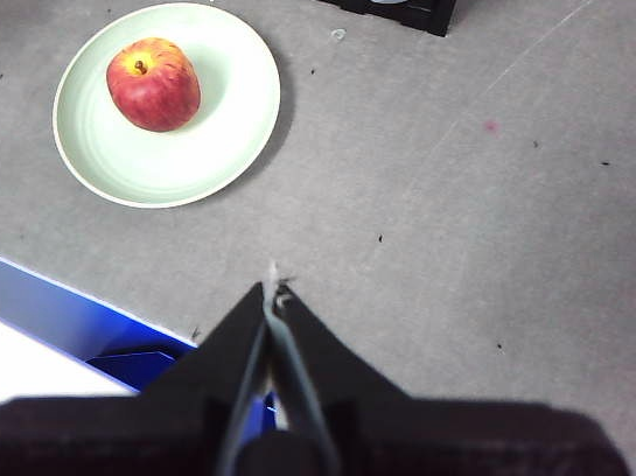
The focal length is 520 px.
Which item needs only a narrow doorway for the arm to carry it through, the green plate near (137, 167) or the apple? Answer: The apple.
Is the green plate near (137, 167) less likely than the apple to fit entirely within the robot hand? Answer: Yes.
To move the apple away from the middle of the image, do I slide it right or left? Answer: Left.
